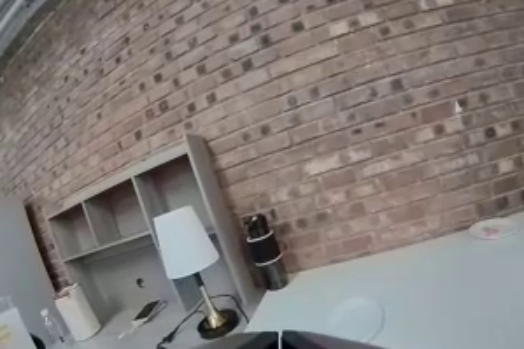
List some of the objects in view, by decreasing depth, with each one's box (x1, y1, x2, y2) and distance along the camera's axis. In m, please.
grey shelf unit: [47, 135, 261, 323], 1.001 m
white round plate: [470, 217, 517, 240], 0.685 m
white table lamp: [154, 205, 238, 338], 0.683 m
white round plate: [328, 296, 384, 344], 0.558 m

